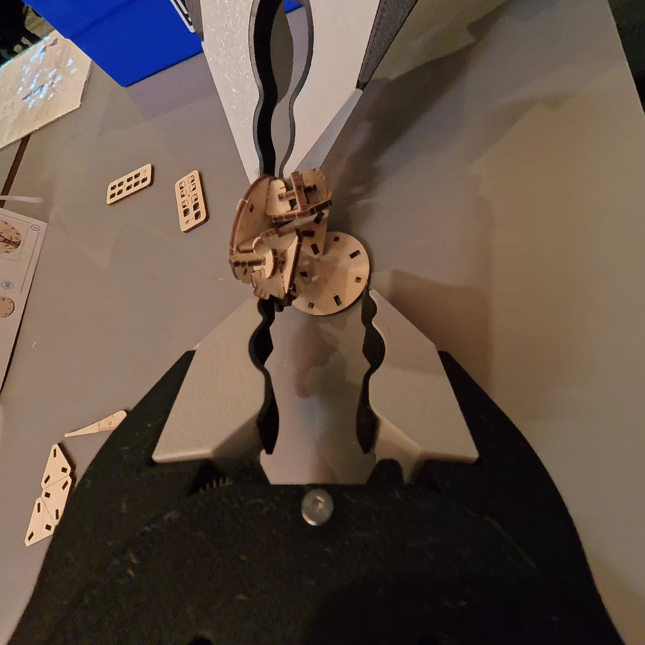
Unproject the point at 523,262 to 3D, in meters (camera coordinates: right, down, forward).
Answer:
(0.098, -0.029, 0.132)

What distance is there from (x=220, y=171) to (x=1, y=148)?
0.416 m

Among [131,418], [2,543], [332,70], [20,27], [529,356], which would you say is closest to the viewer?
[131,418]

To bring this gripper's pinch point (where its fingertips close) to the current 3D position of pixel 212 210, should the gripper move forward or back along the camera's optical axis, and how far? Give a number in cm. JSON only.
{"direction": "forward", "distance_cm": 5.9}

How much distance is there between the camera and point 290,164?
0.120 m

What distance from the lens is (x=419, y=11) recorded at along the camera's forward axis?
7.59 inches

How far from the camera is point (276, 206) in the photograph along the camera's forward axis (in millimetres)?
122

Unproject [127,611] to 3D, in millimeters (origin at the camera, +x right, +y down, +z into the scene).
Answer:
(-28, 41, 39)

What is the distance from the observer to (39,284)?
0.264 meters

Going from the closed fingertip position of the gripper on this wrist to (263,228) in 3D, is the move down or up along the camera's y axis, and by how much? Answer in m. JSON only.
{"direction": "up", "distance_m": 0.029}

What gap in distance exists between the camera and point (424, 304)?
14.2cm

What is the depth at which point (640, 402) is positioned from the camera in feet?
0.348

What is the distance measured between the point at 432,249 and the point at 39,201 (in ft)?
1.318

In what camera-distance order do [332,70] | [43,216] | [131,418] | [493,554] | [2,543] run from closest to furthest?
[493,554] → [131,418] → [332,70] → [2,543] → [43,216]

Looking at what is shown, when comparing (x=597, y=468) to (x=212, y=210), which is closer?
(x=597, y=468)

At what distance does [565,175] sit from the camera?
135mm

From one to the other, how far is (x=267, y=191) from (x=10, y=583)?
1.007ft

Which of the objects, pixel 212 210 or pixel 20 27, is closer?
pixel 212 210

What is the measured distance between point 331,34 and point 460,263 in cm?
10.8

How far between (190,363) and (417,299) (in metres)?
0.112

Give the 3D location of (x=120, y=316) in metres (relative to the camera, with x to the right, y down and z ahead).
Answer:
(-0.161, -0.004, 0.215)

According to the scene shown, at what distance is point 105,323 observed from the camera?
219 millimetres

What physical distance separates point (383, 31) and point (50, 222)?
364 millimetres

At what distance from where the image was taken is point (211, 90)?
0.252 m

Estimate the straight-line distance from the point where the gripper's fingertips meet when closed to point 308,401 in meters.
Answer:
0.058

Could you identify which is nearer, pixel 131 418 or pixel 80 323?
pixel 131 418

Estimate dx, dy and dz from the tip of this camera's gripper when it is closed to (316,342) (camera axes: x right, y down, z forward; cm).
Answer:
(-0.4, 2.6, 0.4)
